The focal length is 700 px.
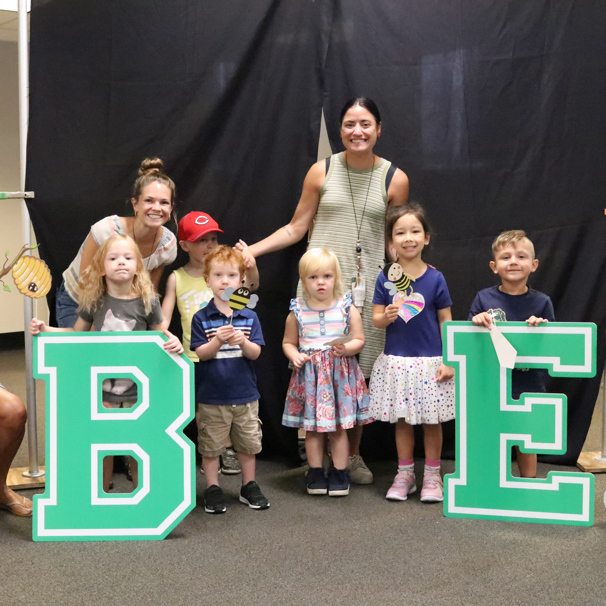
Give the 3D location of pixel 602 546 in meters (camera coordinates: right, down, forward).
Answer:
(0.88, 0.72, 2.06)

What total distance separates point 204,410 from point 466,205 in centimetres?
139

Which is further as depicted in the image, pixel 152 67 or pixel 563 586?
pixel 152 67

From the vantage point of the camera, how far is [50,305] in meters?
2.81

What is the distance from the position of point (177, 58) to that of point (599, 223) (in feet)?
6.06

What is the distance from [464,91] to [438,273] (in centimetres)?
84

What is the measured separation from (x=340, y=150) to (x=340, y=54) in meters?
0.38

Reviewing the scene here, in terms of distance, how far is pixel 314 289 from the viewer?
8.24 feet

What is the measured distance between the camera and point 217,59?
2.83 m

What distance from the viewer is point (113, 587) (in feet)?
5.96

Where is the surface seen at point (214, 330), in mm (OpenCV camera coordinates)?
(-303, 95, 2377)

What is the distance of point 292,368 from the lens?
272 centimetres

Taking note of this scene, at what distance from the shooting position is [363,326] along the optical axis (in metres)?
2.71

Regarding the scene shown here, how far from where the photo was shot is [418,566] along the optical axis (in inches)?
76.4

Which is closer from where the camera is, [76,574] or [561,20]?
[76,574]

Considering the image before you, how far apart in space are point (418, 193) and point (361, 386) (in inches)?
35.0

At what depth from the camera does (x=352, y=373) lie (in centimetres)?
255

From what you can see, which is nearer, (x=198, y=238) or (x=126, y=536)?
(x=126, y=536)

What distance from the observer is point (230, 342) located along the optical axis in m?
2.28

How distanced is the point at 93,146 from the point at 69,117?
0.14 metres

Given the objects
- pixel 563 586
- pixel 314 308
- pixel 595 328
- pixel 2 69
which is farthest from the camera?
pixel 2 69

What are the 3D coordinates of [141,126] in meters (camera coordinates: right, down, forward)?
(-0.66, -0.72, 2.83)

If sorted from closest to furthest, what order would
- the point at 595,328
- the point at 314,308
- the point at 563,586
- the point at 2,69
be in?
the point at 563,586
the point at 595,328
the point at 314,308
the point at 2,69
